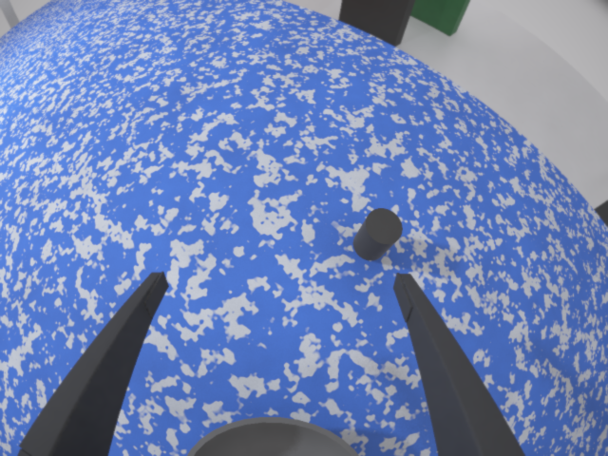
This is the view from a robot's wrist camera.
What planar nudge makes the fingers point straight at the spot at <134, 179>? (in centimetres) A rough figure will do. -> left by 12 cm, up by 1 cm
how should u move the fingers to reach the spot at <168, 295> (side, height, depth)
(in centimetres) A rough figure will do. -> left by 7 cm, down by 5 cm, forward by 4 cm
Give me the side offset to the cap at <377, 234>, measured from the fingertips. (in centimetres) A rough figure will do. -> right by 5 cm
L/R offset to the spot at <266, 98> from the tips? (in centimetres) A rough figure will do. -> left by 2 cm
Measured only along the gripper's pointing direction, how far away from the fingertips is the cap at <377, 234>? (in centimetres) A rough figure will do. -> 5 cm
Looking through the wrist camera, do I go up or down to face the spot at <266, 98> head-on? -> up
